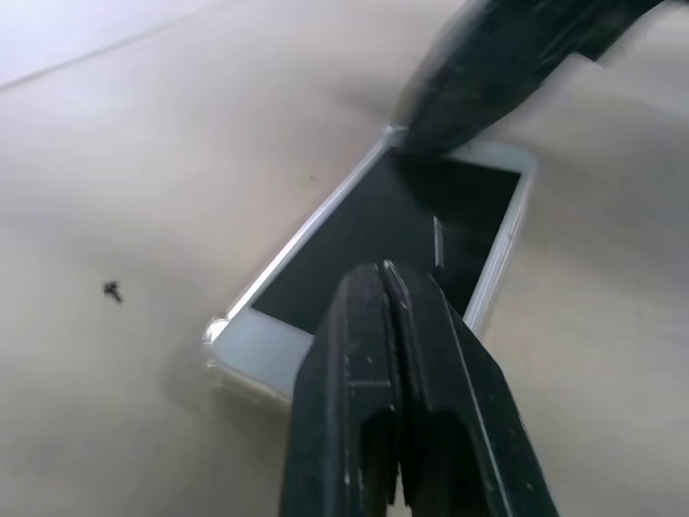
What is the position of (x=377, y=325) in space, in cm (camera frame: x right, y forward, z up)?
(0.5, 6.9, -1.1)

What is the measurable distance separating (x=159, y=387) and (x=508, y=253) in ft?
0.34

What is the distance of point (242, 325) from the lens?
117 mm

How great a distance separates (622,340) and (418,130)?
8.7 centimetres

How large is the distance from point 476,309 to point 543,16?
8.4cm

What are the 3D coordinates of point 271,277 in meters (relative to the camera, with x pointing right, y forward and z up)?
(-0.022, 0.131, -0.005)

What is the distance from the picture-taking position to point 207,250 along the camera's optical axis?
12.6 centimetres

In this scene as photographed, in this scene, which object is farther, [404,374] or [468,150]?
[468,150]

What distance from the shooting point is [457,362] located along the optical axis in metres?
0.06

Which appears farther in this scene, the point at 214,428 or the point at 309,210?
the point at 309,210

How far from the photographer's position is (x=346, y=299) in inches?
3.15

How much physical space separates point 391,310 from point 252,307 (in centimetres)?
6.7

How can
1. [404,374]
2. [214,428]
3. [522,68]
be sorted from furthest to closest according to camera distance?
[522,68] > [214,428] > [404,374]

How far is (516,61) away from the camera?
4.85 inches

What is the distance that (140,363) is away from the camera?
10.2 centimetres

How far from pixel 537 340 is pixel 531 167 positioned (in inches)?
2.33

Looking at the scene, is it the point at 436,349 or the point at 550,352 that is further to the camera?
the point at 550,352

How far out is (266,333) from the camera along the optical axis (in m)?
0.12

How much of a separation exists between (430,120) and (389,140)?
0.02m

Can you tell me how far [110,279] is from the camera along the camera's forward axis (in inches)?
4.66

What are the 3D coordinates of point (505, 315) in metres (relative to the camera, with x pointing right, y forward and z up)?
(0.043, 0.113, -0.015)

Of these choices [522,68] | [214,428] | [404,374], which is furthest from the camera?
[522,68]

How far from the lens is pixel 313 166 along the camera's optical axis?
0.481 feet
